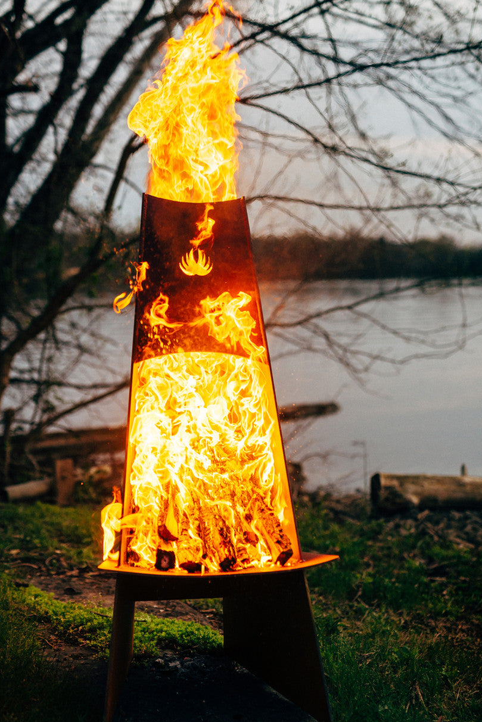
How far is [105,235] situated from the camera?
7050mm

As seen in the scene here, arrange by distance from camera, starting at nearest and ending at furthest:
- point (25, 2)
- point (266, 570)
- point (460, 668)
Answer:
point (266, 570) < point (460, 668) < point (25, 2)

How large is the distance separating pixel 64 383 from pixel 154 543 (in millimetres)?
5475

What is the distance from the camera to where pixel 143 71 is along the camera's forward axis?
8.26 meters

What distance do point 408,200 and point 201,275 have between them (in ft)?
11.2

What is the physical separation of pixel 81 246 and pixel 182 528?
16.6ft

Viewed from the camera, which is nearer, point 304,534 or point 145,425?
point 145,425

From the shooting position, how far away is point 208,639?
3653mm

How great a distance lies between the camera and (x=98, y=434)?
10203mm

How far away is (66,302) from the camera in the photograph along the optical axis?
25.7 ft

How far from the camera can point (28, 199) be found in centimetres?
837

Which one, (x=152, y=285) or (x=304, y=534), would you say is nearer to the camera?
(x=152, y=285)

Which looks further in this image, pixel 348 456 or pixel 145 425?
pixel 348 456

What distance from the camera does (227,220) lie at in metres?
3.19

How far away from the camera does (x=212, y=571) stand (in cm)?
290

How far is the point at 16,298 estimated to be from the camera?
8238mm

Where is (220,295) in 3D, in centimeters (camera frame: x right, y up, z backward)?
(-10, 33, -316)

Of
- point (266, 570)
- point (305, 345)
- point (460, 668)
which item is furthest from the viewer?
point (305, 345)

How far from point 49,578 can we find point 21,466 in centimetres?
403

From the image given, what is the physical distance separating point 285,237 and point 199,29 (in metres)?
3.18

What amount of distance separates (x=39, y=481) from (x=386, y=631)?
5178 millimetres

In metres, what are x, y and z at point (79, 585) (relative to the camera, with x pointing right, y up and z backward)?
(-1.16, -1.61, -4.59)

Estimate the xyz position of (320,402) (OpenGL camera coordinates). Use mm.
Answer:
(1552, -802, -12282)
